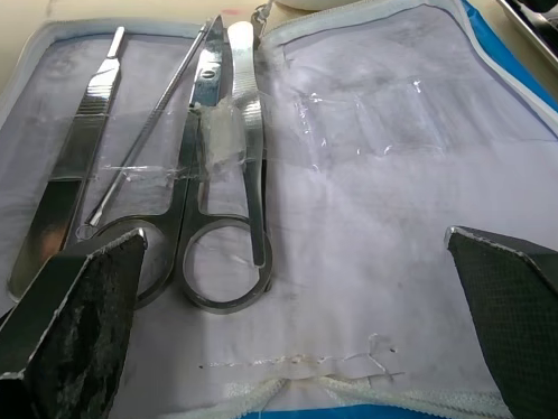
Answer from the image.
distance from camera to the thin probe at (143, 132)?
122 mm

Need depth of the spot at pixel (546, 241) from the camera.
99 mm

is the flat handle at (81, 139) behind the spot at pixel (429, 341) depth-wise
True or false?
True

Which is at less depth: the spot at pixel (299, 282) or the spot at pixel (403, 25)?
The spot at pixel (299, 282)

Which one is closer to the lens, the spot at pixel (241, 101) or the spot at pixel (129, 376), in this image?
The spot at pixel (129, 376)

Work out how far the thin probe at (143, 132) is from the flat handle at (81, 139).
18 mm

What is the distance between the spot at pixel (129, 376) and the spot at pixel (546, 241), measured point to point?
91 mm

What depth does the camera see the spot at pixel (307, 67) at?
144 mm

